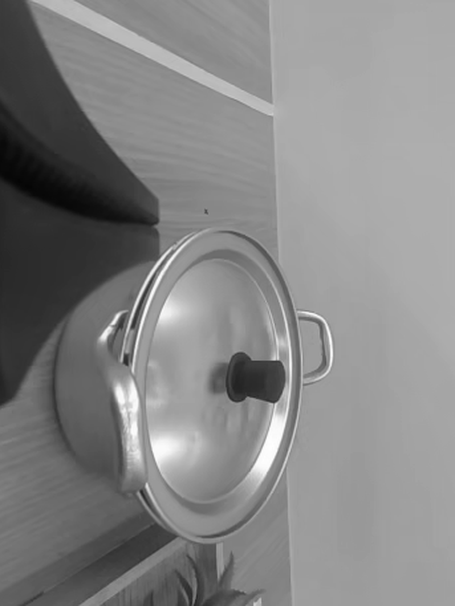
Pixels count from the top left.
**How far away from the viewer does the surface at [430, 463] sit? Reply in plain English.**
The estimated depth of the surface at [430, 463] from the camera is 16.8 inches.

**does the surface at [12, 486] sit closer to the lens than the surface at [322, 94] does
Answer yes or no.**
yes

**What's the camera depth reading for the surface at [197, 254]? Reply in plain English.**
The estimated depth of the surface at [197, 254] from the camera is 10.5 inches.

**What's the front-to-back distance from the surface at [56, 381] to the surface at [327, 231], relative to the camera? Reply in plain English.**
The extra depth of the surface at [327, 231] over the surface at [56, 381] is 7.7 inches.

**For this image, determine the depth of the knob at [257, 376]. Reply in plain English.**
The knob at [257, 376] is at a depth of 10.7 inches.

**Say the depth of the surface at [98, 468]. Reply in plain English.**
The z-distance from the camera to the surface at [98, 468] is 10.3 inches.

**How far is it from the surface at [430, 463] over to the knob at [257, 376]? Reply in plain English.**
A string stretched from the surface at [430, 463] to the knob at [257, 376] would measure 9.3 inches.

